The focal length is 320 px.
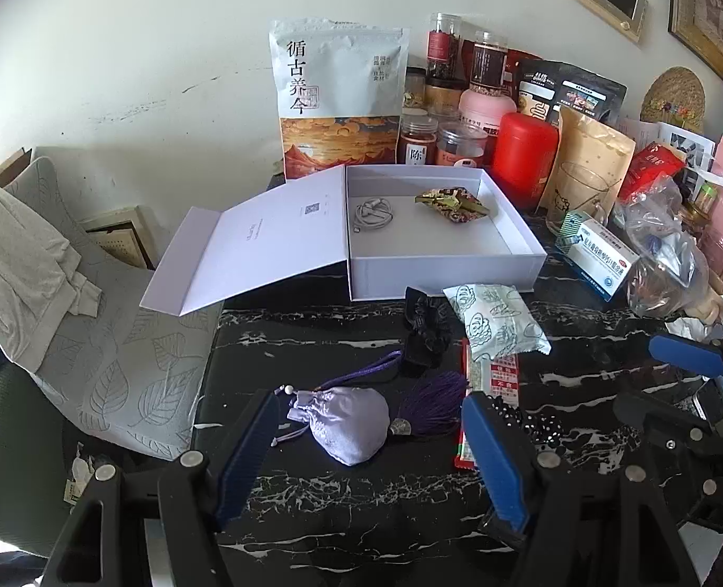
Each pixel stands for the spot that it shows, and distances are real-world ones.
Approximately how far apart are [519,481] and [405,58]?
49.9cm

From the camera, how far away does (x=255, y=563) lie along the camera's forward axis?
173mm

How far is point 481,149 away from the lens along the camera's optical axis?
0.473 m

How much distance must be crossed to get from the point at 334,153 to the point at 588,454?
510mm

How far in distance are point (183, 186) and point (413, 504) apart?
82.8 cm

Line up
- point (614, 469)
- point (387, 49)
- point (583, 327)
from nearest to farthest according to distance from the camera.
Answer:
point (614, 469)
point (583, 327)
point (387, 49)

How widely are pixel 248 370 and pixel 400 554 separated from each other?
21.7cm

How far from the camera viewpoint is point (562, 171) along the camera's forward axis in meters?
0.394

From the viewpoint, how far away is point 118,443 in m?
0.506

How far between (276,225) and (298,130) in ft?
0.554

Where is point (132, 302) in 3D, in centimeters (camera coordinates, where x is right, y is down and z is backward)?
(-60.5, 1.8, -69.9)

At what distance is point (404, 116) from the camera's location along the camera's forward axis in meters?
0.486

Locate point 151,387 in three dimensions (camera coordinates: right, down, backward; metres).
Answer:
(-0.454, 0.198, -0.569)

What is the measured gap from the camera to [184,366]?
2.017 ft

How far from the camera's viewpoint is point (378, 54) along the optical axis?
36.8 cm

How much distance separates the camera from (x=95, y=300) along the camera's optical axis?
0.626m

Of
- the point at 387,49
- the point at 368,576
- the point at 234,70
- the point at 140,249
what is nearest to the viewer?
the point at 368,576

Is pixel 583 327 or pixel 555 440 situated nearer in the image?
pixel 555 440

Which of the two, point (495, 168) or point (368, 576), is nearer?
point (368, 576)

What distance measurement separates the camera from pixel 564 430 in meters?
0.244

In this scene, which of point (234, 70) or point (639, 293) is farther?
point (234, 70)

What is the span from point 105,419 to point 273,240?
56.4cm

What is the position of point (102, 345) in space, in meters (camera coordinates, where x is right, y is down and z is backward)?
(-0.629, 0.119, -0.590)
